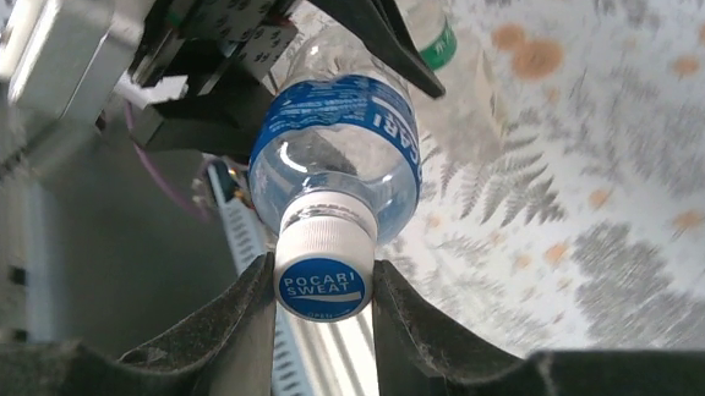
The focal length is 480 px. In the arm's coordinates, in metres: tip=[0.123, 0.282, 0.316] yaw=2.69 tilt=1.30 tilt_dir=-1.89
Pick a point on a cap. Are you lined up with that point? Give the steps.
Cap: pixel (326, 234)
Spot straight below the gripper: (326, 266)
Offset right in the image ≈ 0.009 m
Offset up in the image ≈ 0.004 m
Image right, in the arm's axes = (cos(yaw), sin(yaw)) = (cos(2.69), sin(2.69)) = (-0.900, 0.436)
Image up, in the arm's axes = (-sin(yaw), cos(yaw)) = (-0.436, -0.900)
Move = offset right × image right + offset up × image up = 0.009 × (-0.900, 0.436) + 0.004 × (-0.436, -0.900) = (-0.010, 0.000) m
Target = tip + move = (0.123, 0.282) + (-0.010, 0.000) = (0.113, 0.282) m
Length of the move = √((-0.010)² + 0.000²) = 0.010 m
Lined up (within 0.02 m)? 0.010 < 0.02, so yes
